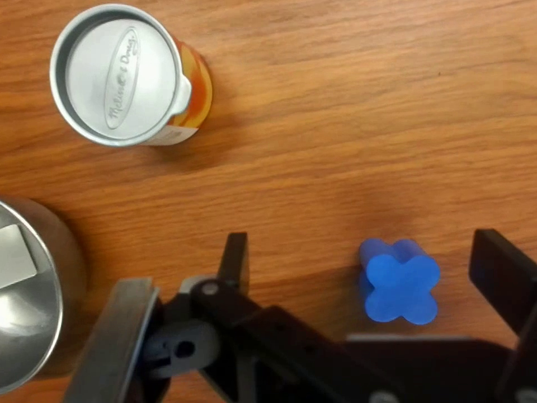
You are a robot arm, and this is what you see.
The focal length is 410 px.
Input: What's the four-lobed blue block's width in inches? Number only.
Output: 1.6
Input: Tell me how far into the scene the metal bowl sits, measured from the camera. Report lengths in inches. Number only.
Output: 9.0
